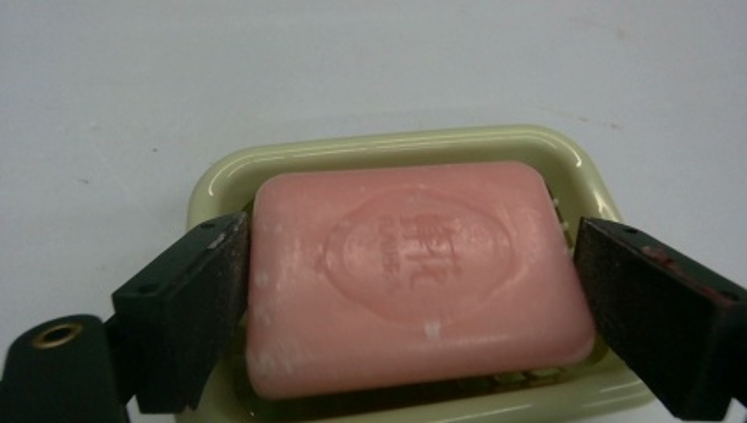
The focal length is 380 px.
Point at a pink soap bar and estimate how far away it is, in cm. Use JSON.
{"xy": [416, 286], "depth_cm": 8.6}
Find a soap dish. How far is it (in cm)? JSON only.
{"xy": [592, 388], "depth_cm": 8.8}
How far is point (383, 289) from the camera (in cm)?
8.5
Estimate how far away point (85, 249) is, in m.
0.130
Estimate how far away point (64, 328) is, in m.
0.061
